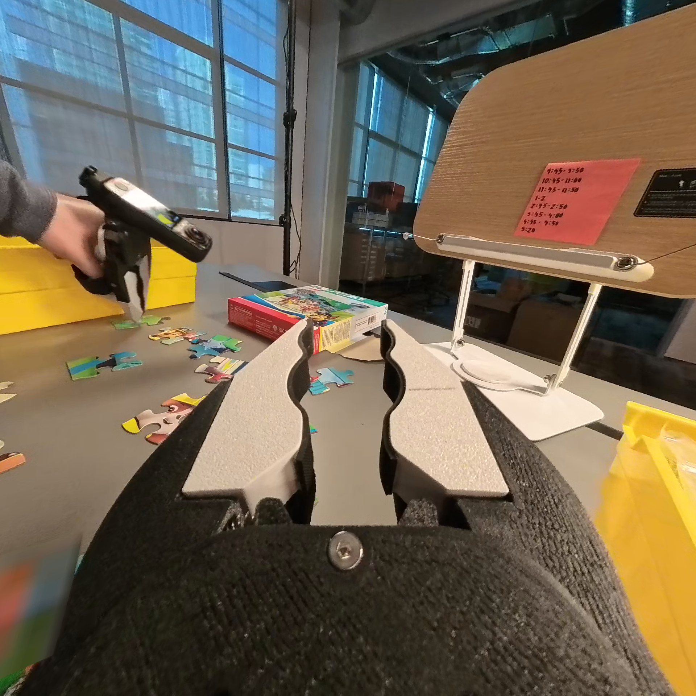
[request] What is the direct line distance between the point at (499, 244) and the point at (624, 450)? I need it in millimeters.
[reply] approximately 245 millimeters
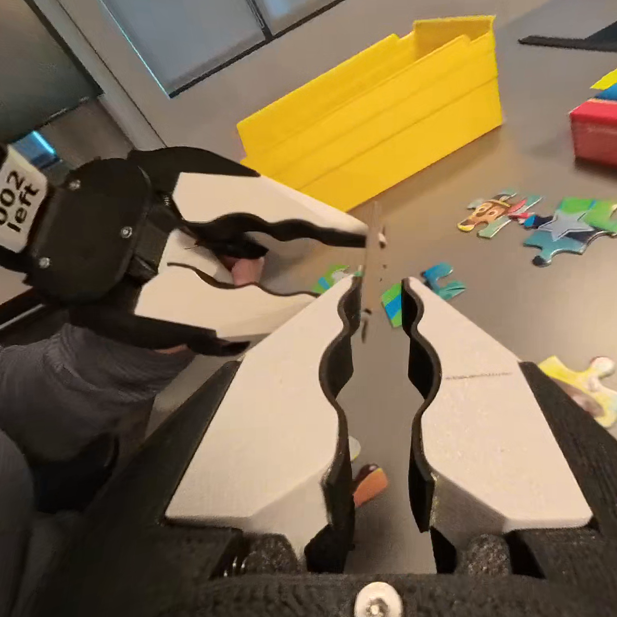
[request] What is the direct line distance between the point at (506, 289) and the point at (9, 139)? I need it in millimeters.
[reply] approximately 1605 millimeters
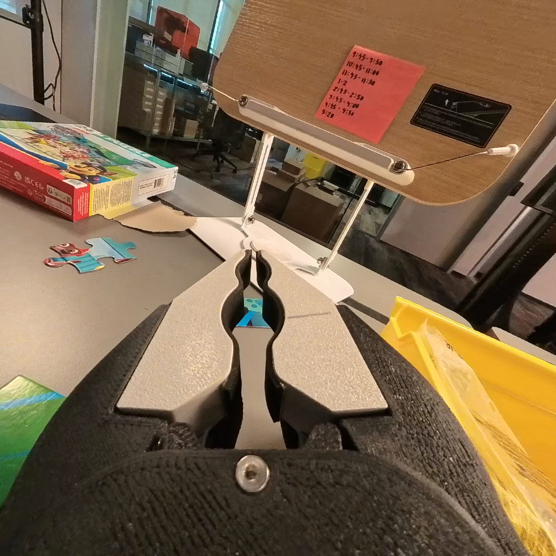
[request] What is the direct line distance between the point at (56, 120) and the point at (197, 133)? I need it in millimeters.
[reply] approximately 4195 millimeters
